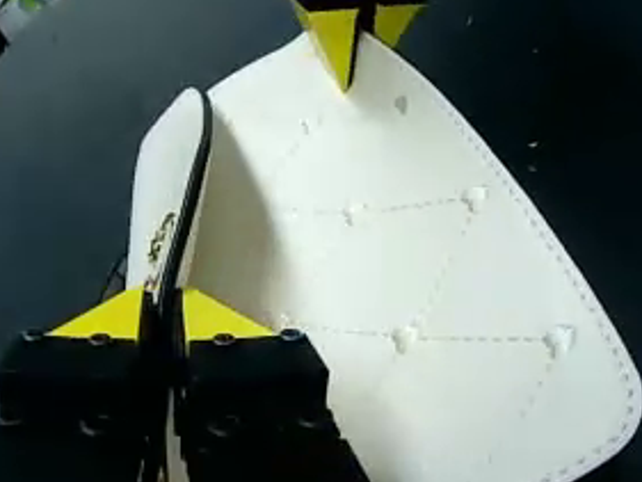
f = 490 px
Is the point at (94, 117) less than 190 mm out from the lens? Yes or no?
No
Work out which of the point at (67, 275) and the bag @ (414, 263) is closer to the camera.
The bag @ (414, 263)
Work out whether the point at (172, 39) or the point at (108, 227) is the more distant one.
The point at (172, 39)
